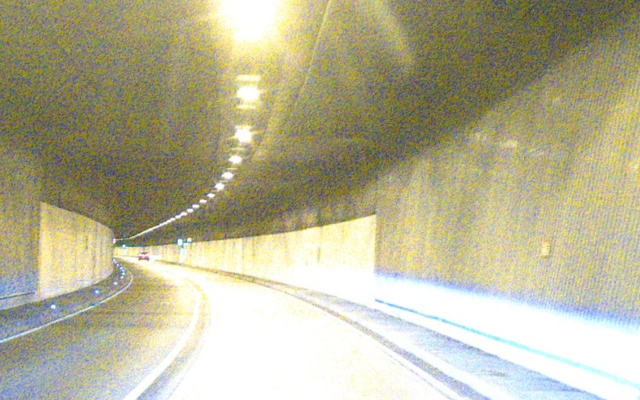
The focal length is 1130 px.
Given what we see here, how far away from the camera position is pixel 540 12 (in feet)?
50.2

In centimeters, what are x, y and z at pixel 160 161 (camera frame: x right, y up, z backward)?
(-609, 139, -4325)

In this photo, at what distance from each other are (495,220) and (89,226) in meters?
31.1

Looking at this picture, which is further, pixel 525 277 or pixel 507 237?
pixel 507 237

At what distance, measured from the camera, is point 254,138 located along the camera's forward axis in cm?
3404

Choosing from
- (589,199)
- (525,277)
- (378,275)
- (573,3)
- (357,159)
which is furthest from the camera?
(357,159)

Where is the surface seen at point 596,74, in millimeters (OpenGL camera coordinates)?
(3085, 1333, -12663)

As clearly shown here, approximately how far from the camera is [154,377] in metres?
14.4

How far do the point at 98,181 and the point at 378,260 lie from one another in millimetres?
21714

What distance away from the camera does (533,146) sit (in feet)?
50.7

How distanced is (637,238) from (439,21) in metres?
6.26

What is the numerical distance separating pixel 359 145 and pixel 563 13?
21.9 m

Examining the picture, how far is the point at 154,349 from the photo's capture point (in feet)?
61.7

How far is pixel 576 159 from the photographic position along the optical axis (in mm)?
13353

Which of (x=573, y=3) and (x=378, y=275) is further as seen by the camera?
(x=378, y=275)

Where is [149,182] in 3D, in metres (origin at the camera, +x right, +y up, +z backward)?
(-8.50, 0.84, -56.70)

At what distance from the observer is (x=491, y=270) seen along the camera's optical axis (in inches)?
701

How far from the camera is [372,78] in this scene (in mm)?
21863

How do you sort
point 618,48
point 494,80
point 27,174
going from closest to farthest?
point 618,48 < point 494,80 < point 27,174

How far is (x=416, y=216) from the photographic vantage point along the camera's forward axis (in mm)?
26046

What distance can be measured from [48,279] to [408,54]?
1776cm

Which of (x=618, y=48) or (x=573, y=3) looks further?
(x=573, y=3)

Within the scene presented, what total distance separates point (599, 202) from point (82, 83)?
13.4 m
